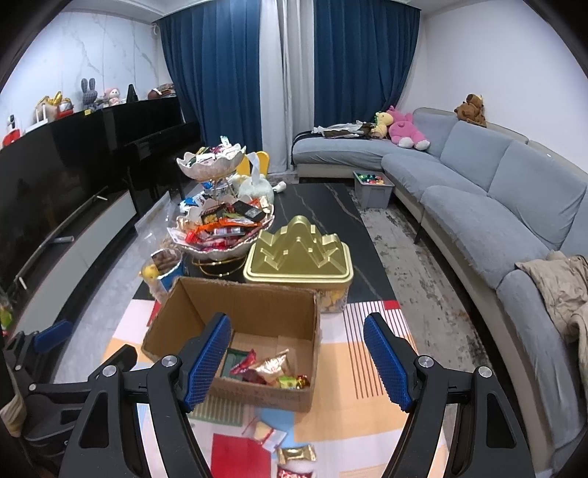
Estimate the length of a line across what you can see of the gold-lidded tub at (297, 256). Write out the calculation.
Actual size: about 18.9 cm
Edges: (256, 241), (352, 280)
Size in the image = sqrt((352 - 256)^2 + (280 - 241)^2) = 104 px
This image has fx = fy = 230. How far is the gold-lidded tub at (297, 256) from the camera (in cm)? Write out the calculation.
Depth = focal length * actual size / size in the image = 230 * 18.9 / 104 = 41.8 cm
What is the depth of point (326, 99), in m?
2.087
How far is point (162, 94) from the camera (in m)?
1.710
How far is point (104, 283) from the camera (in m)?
1.091
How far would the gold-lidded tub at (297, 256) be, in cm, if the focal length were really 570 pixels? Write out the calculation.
Depth = focal length * actual size / size in the image = 570 * 18.9 / 104 = 103.6 cm
